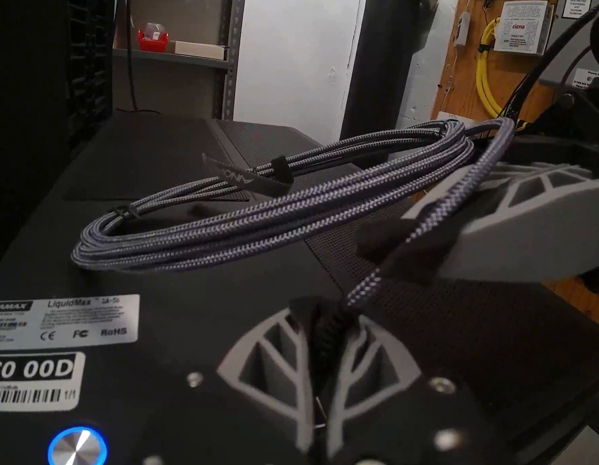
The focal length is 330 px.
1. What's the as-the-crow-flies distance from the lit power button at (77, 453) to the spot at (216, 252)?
2.9 inches
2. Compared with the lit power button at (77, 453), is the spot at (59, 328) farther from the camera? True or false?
true
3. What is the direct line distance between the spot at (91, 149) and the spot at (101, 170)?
2.9 inches
